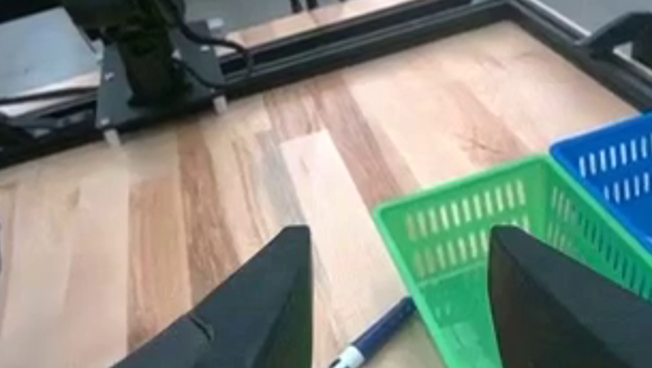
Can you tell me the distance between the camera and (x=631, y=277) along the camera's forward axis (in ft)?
1.128

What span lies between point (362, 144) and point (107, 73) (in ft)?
0.993

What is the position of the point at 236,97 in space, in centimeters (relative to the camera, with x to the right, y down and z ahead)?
(-8.8, -8.6, 68.1)

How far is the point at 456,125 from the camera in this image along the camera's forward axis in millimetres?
564

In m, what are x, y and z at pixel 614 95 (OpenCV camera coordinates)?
(0.233, -0.072, 0.552)

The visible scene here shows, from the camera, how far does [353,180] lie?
531mm

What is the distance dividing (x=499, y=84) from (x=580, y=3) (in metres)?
2.273

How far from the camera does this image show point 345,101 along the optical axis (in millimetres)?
635

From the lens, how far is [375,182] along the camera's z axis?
52.4 cm

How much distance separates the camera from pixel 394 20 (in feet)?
2.401

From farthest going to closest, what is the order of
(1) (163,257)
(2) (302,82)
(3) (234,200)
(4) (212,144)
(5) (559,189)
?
(2) (302,82)
(4) (212,144)
(3) (234,200)
(1) (163,257)
(5) (559,189)

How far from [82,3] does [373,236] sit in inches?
12.48

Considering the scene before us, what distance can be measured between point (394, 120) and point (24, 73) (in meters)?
2.224

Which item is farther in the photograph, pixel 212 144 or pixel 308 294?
pixel 212 144

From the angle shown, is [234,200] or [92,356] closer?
[92,356]

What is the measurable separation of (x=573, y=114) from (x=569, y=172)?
16.7 centimetres

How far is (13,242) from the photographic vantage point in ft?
1.820

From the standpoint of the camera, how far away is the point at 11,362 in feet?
1.461

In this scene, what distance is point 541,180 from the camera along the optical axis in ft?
1.349

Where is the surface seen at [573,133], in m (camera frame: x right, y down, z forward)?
(0.189, -0.039, 0.523)

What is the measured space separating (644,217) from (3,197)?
519mm

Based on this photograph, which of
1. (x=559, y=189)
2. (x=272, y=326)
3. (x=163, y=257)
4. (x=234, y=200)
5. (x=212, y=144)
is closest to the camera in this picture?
(x=272, y=326)
